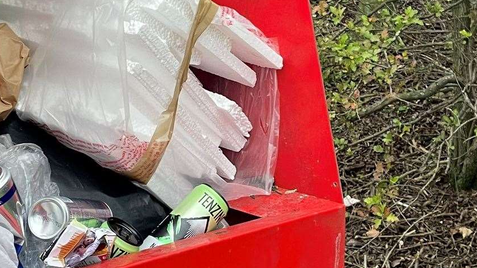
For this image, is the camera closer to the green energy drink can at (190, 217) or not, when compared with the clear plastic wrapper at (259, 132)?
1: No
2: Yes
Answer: 2: Yes
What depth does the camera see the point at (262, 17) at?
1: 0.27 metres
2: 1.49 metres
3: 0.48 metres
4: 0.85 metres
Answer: 2: 1.49 metres
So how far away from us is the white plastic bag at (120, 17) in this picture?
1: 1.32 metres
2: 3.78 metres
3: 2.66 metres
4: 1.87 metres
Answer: 1: 1.32 metres
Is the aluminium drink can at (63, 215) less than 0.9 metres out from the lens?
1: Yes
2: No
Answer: 2: No
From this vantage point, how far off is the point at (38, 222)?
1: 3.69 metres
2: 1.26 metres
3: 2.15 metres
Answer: 2: 1.26 metres
